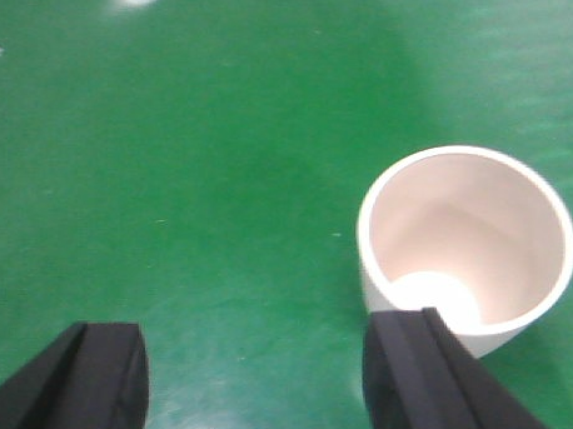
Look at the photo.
As far as I can tell, point 536,339 is 325 mm from the camera.
In this photo, of point 263,307 and point 56,363, the one closer to the camera is point 56,363.
Measured from the camera, point 334,319 is 336 mm away.
The vector from point 566,8 to point 183,412 has a length of 355 mm.
From point 536,339 to point 172,134 it is 243 mm.
